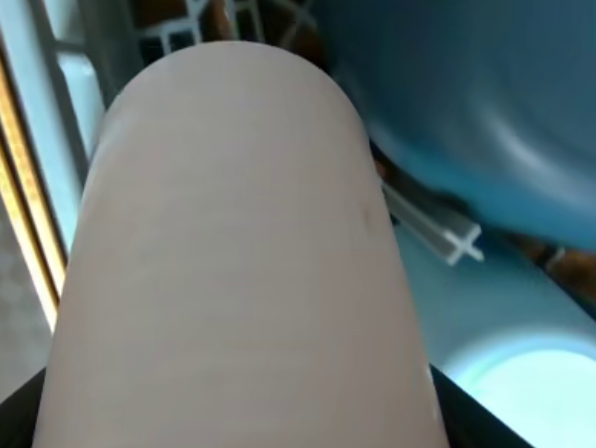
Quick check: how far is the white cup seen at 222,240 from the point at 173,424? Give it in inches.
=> 1.1 in
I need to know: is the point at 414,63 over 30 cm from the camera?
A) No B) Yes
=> A)
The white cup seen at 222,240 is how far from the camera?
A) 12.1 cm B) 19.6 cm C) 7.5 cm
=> C)
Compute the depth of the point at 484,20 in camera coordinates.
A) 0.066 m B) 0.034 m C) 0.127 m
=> C)
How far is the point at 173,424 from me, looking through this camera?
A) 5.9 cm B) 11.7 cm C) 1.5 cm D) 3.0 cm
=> A)
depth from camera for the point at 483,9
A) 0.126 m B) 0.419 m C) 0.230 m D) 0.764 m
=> A)
